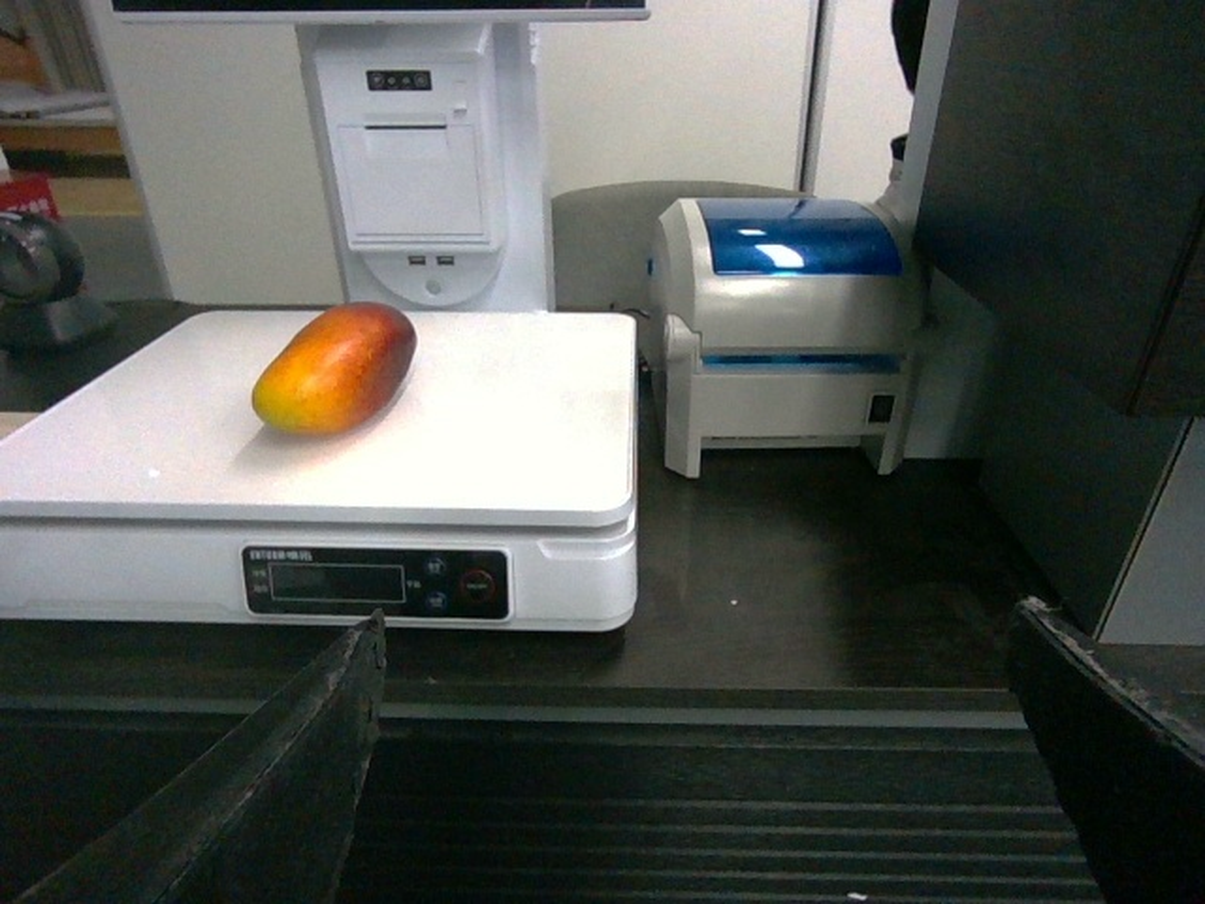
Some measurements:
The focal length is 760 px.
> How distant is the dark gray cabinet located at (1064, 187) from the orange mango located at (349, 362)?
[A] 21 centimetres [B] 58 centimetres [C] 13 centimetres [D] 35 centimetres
[D]
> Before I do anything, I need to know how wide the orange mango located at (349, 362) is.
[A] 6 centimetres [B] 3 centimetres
[A]
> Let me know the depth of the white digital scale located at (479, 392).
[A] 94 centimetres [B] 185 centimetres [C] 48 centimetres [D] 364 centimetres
[C]
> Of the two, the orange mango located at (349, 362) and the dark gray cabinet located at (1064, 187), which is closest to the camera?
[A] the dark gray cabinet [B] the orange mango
[A]
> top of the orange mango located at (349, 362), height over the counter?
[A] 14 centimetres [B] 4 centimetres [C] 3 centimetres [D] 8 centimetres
[A]
